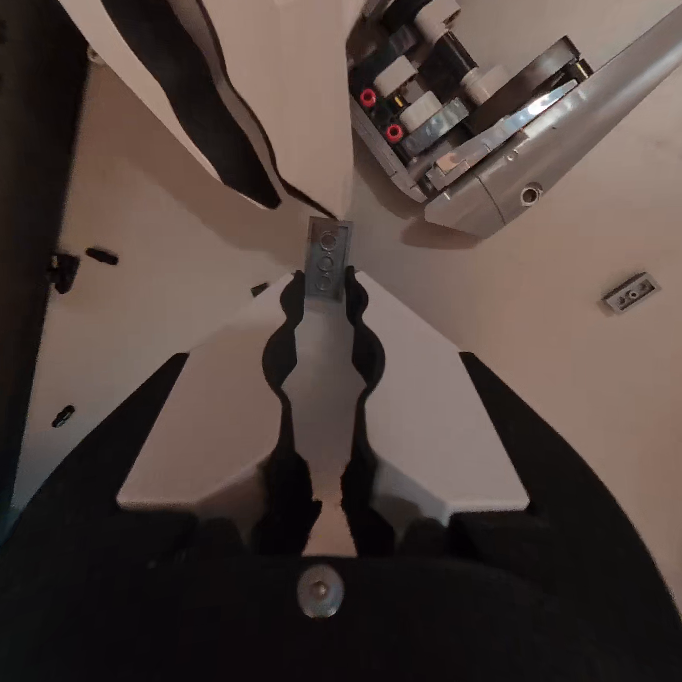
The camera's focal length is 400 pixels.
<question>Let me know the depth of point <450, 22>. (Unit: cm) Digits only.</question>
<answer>14.1</answer>
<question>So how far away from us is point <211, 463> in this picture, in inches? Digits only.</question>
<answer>2.8</answer>
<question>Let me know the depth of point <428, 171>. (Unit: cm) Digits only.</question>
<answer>13.9</answer>
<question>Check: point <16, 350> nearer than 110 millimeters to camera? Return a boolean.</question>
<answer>False</answer>
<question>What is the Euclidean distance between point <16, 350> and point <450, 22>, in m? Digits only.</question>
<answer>0.263</answer>
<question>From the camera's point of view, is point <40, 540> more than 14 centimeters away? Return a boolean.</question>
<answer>False</answer>
